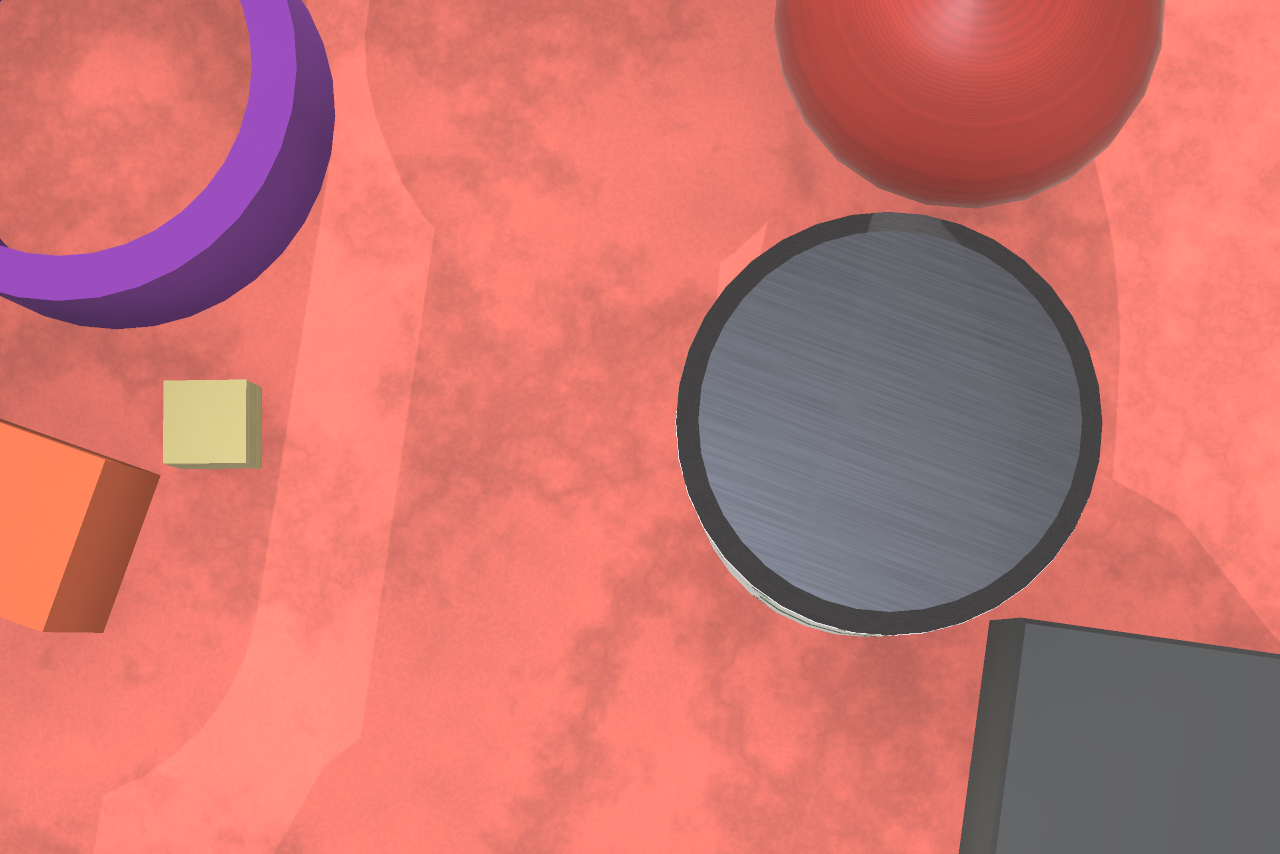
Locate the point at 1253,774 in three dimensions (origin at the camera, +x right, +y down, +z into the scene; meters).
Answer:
(0.114, 0.064, 0.483)

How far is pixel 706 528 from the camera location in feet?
1.488

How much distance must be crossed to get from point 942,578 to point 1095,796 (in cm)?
6.5

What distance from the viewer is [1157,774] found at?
0.484 metres

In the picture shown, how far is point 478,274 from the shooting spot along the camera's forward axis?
1.859ft

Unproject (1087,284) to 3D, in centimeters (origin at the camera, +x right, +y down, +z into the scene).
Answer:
(9.6, -3.1, 56.0)

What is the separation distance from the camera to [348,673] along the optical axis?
0.561 meters

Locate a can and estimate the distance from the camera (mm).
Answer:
[888,425], 450 mm

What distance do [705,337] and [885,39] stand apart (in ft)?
0.267

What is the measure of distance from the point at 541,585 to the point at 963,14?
0.154m

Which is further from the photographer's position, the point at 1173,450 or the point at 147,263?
the point at 1173,450

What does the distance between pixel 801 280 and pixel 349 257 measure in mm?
148

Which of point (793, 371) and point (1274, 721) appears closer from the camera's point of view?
point (793, 371)

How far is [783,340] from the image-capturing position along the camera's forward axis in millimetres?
452

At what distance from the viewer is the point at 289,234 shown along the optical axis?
564 millimetres

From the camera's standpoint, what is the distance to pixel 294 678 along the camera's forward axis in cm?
56.1

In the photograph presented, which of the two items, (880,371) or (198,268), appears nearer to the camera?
(880,371)

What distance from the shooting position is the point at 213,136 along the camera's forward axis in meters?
0.572
